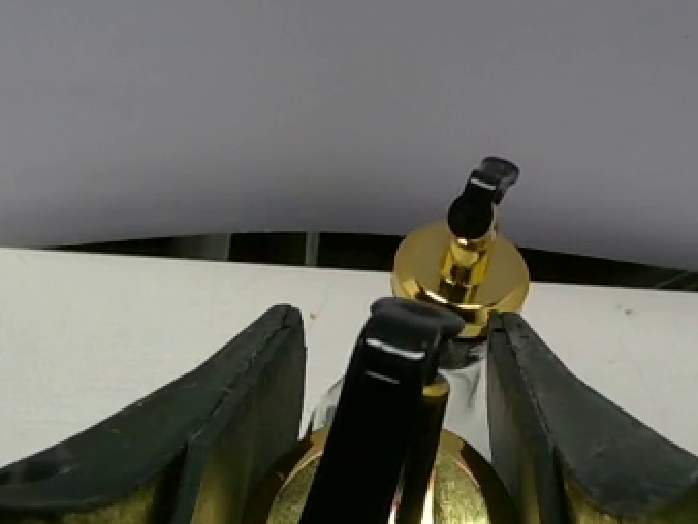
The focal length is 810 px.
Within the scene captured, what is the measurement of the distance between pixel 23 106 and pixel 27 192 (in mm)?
68

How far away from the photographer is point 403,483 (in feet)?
0.339

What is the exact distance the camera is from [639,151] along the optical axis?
524 millimetres

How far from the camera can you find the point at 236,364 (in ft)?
0.372

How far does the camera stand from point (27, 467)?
0.258 ft

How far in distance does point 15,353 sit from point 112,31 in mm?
194

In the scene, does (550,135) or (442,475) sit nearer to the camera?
(442,475)

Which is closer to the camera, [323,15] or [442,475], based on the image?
[442,475]

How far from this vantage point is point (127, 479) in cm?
7.3

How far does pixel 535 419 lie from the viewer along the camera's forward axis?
9.1 centimetres

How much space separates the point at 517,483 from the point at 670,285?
54.5 centimetres

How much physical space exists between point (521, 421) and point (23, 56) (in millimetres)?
451

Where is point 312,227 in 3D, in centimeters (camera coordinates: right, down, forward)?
(-2.5, -2.5, 59.5)

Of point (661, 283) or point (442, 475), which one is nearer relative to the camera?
point (442, 475)

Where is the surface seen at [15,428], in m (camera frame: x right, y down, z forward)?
(-0.179, 0.090, 0.457)

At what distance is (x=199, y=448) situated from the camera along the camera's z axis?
84 mm

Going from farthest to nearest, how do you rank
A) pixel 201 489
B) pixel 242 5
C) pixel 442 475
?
1. pixel 242 5
2. pixel 442 475
3. pixel 201 489

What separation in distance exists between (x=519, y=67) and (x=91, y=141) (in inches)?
10.60

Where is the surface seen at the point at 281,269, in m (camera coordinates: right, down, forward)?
(-0.044, 0.004, 0.548)

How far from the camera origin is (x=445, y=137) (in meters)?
0.526

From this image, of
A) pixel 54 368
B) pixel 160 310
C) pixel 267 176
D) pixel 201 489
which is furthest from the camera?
pixel 267 176

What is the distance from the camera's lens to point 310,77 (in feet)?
1.612

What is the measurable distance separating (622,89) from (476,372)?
339 millimetres
